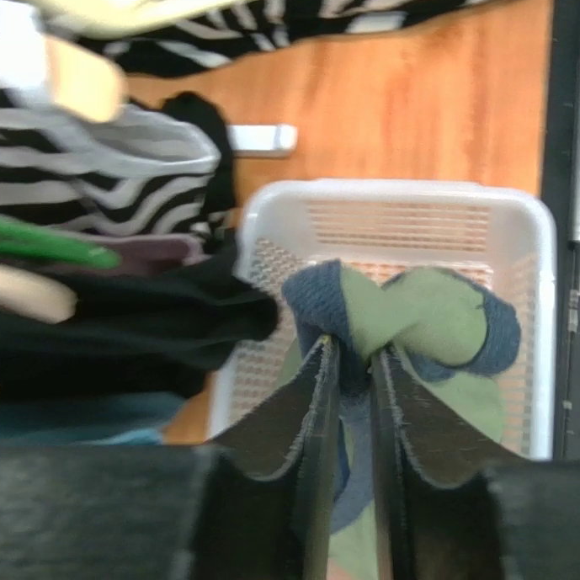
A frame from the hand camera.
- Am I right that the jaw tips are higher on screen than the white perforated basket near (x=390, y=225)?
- No.
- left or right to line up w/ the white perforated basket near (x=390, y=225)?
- Right.
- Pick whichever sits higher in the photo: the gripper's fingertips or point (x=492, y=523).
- The gripper's fingertips.
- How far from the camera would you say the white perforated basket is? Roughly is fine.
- 52 cm.
